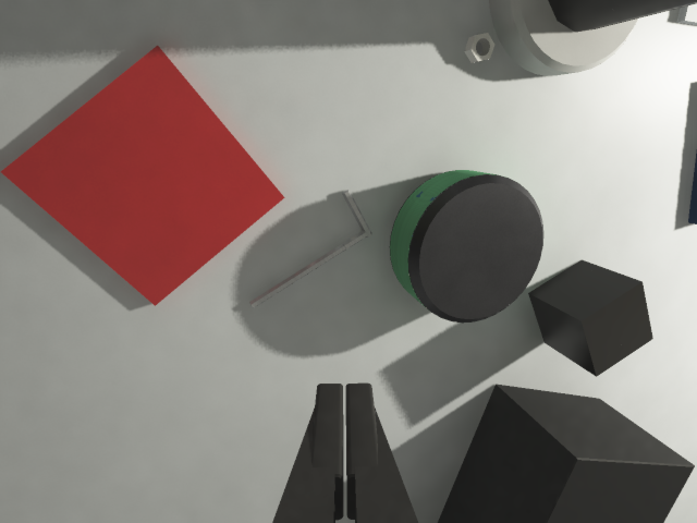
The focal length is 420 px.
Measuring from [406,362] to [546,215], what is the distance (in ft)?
0.438

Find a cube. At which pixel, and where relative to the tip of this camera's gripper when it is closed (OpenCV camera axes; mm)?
[592,315], offset (147, -15, 108)

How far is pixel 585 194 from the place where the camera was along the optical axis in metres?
0.282

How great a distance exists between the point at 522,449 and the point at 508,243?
141 mm

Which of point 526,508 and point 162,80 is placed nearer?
point 162,80

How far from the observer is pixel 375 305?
260 millimetres

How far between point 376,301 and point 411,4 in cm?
16.2

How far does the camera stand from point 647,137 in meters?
0.283

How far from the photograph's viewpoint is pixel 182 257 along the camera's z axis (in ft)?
0.701

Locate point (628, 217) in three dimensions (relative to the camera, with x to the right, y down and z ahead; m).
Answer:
(0.199, -0.031, 0.299)

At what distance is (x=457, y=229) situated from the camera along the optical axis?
220 mm

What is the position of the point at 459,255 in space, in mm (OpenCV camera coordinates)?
(59, -3, 225)

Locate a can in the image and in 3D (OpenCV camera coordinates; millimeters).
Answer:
(466, 244), at (63, -9, 225)

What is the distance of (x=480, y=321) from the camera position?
28.8cm

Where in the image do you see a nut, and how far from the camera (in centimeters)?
(486, 47), 22.9 centimeters

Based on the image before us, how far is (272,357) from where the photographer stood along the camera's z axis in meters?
0.250

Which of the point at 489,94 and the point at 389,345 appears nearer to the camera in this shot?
the point at 489,94

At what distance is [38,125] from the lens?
18.4 centimetres

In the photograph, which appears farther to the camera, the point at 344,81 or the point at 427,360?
the point at 427,360

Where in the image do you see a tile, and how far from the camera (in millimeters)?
(147,178), 198 millimeters

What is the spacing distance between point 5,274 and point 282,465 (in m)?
0.190
